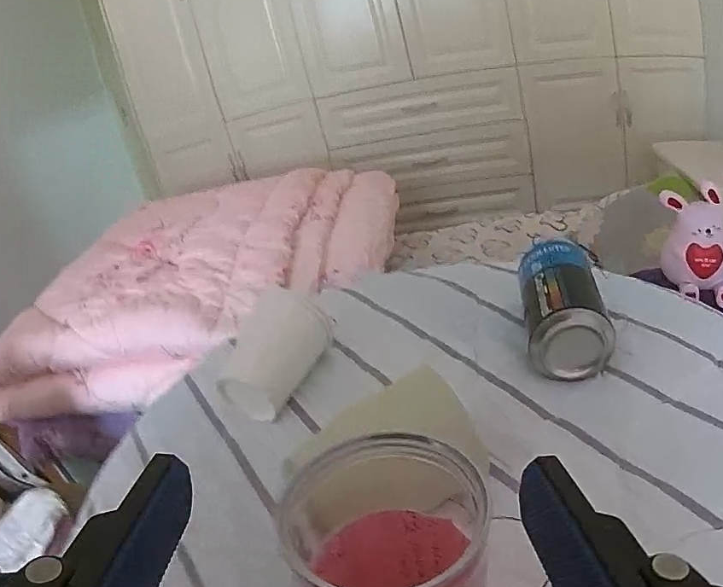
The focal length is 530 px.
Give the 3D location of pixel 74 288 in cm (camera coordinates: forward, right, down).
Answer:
(123.1, -74.6, -2.2)

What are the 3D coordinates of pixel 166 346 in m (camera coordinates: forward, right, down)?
(0.953, -0.370, 0.099)

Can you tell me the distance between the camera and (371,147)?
2016mm

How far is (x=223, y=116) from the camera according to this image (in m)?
2.044

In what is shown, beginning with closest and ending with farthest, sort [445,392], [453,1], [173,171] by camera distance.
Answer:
[445,392] < [453,1] < [173,171]

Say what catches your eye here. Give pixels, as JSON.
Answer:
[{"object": "pink cup", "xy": [393, 586]}]

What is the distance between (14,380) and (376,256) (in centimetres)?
92.7

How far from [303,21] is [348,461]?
78.06 inches

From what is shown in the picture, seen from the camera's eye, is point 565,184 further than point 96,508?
Yes

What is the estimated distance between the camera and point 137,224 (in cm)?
158.4

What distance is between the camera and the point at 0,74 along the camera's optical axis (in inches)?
92.88

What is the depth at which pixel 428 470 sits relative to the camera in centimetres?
16.9

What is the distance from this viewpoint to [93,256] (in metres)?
1.421

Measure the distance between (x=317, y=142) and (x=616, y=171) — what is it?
47.28 inches

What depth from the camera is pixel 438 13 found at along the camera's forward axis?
1.728 m

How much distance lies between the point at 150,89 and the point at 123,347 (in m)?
1.500

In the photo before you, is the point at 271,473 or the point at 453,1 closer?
the point at 271,473

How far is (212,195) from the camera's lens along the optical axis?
64.28 inches
